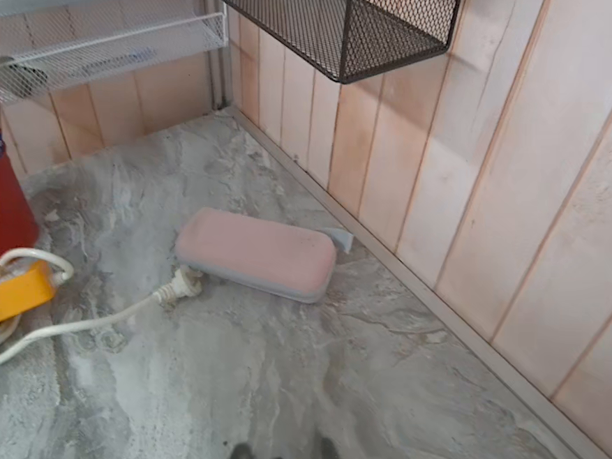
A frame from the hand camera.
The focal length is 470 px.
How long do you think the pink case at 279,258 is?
About 172 mm.

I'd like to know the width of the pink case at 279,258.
About 70 mm, judging by the image.

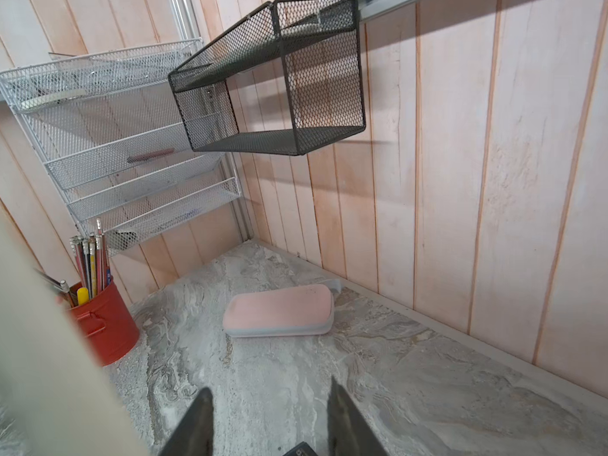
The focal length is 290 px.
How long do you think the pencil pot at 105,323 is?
About 109 mm.

